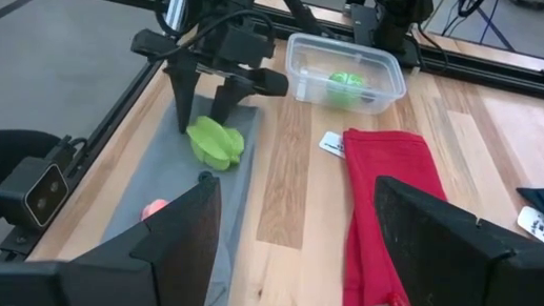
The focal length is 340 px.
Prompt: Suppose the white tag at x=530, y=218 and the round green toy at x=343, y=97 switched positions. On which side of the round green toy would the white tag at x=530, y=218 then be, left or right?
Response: Left

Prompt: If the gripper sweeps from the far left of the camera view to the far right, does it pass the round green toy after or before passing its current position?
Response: After

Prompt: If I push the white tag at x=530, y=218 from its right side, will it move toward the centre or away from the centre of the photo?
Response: Toward the centre

